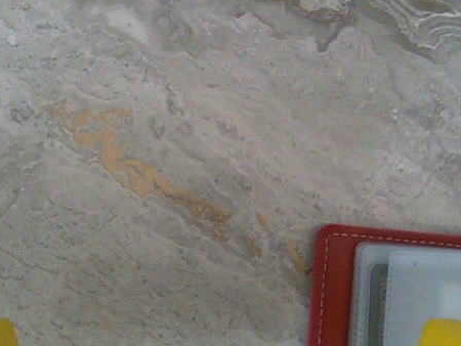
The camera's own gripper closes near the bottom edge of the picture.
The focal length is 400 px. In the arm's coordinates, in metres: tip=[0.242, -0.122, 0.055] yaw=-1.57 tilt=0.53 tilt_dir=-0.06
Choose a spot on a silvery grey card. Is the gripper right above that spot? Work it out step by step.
Silvery grey card: at (452, 293)
Where the gripper would land: (212, 304)
Offset right in the image: about 0.082 m
Offset up in the image: about 0.004 m
Image right, in the arm's axes = (cos(yaw), sin(yaw)) = (cos(-1.57), sin(-1.57)) = (0.001, -1.000)
Image up, in the arm's axes = (-sin(yaw), cos(yaw)) = (1.000, 0.001)
Move = offset right * image right + offset up * image up = 0.082 * (0.001, -1.000) + 0.004 * (1.000, 0.001) = (0.004, -0.082) m
Target = tip + move = (0.242, -0.122) + (0.004, -0.082) = (0.246, -0.204) m
Distance to move = sqrt(0.004^2 + (-0.082)^2) = 0.082 m
Lined up (within 0.02 m)? 0.082 >= 0.02, so no
